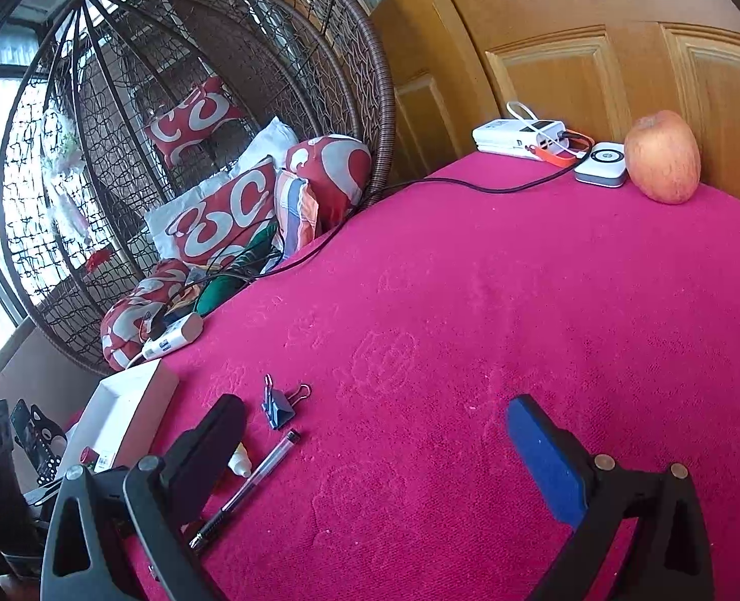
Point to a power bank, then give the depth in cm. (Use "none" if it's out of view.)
(x=518, y=136), 34.2 centimeters
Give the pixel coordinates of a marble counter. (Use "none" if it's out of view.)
none
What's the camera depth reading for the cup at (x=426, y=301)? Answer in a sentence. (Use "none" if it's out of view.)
none
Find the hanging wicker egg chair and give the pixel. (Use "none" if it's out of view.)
(x=202, y=129)
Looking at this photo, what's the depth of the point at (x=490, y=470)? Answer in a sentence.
The distance from the camera to the point at (x=490, y=470) is 12.7 centimeters.
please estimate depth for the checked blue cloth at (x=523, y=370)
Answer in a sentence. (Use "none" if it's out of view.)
none
